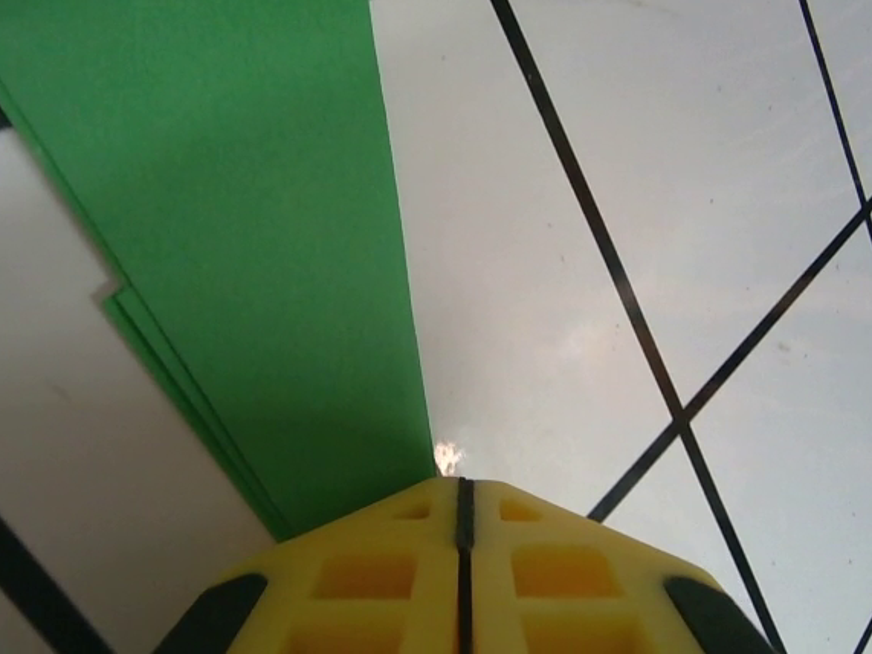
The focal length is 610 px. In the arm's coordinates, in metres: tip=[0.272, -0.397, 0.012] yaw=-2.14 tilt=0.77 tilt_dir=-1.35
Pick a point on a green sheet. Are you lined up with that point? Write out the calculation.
Green sheet: pixel (182, 69)
Where the gripper would land if lowered straight down: (454, 505)
Error right in the picture ≈ -0.042 m
Error up in the picture ≈ 0.061 m
Picture right, in the arm's axes = (cos(yaw), sin(yaw)) = (cos(-2.14), sin(-2.14)) = (-0.539, -0.842)
Picture up, in the arm's axes = (-sin(yaw), cos(yaw)) = (0.842, -0.539)
Move = error right * picture right + error up * picture up = -0.042 * (-0.539, -0.842) + 0.061 * (0.842, -0.539) = (0.074, 0.002) m
Goal = tip + move = (0.272, -0.397) + (0.074, 0.002) = (0.346, -0.395) m
Length of the move = sqrt(0.074^2 + 0.002^2) = 0.074 m
Lined up (within 0.02 m)? 0.074 >= 0.02, so no
